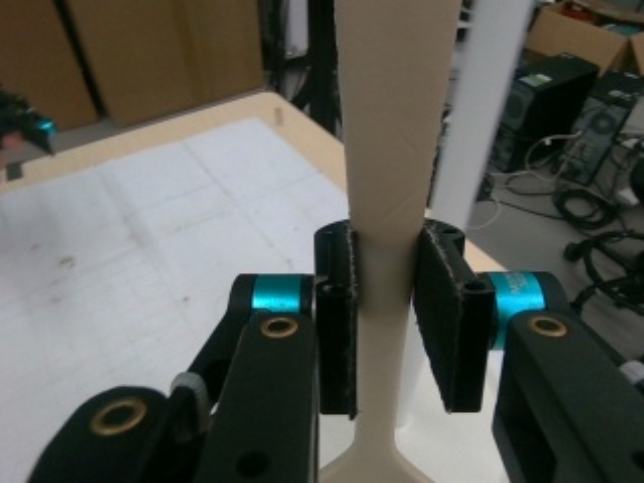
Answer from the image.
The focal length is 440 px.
[request] Figure out the depth difference between pixel 512,145 and the closer pixel 198,178
[reply] 1.03 m
[request] Figure out the depth difference between pixel 540,35 and the closer pixel 172,204
[reply] 1.84 m
[request] Figure out the depth difference between pixel 184,97 and the closer pixel 578,129
[reply] 0.54 m
[request] What's the distance from my viewpoint to pixel 39,51?
[reply] 1.75 m
[request] What is the true 3D distance from pixel 578,129 to pixel 512,145?
[reply] 0.24 m
